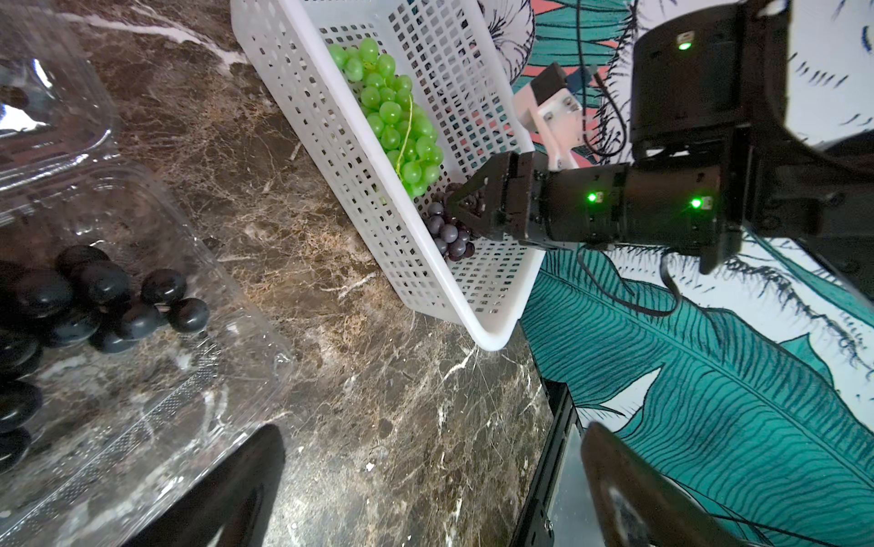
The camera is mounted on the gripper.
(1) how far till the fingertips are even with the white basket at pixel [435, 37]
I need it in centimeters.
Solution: 37.5
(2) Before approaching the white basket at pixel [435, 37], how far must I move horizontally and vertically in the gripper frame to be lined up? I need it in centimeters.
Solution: right by 0.8; up by 15.0
